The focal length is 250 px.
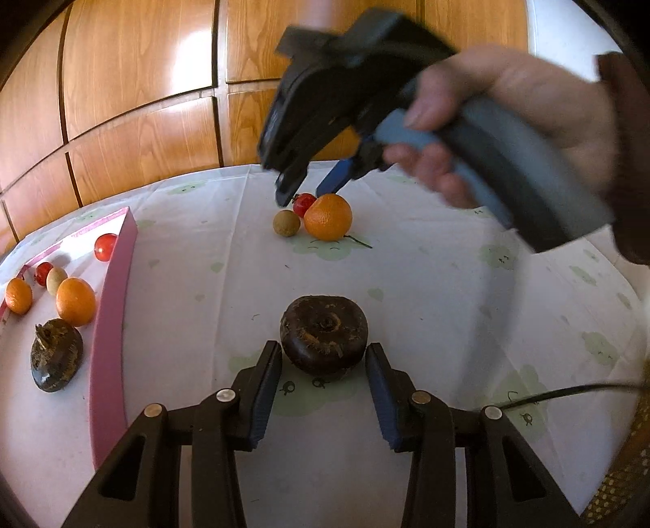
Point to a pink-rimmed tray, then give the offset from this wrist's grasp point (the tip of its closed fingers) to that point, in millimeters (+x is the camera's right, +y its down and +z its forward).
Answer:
(111, 325), offset (-119, -11, -29)

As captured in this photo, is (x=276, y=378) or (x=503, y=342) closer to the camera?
(x=276, y=378)

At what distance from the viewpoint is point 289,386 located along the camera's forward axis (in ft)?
0.359

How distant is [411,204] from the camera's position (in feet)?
0.944

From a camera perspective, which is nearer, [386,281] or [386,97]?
[386,97]

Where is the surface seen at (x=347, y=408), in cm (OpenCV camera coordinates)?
(1.1, 5.6, 10.2)

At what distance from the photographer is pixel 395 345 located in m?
0.130

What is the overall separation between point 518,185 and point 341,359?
0.325ft

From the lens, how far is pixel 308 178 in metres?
0.335

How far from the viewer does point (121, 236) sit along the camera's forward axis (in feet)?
0.511

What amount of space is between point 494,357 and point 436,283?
71mm

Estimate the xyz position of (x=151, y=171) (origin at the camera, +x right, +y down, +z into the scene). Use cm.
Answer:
(-33.5, -21.9, 36.6)

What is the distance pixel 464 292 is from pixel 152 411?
19.8 centimetres

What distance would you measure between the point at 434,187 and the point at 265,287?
0.118 m

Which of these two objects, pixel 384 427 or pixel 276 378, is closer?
pixel 384 427

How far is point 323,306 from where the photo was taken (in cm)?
11.8

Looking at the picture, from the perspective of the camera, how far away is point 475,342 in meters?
0.130

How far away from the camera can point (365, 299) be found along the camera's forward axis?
0.519ft
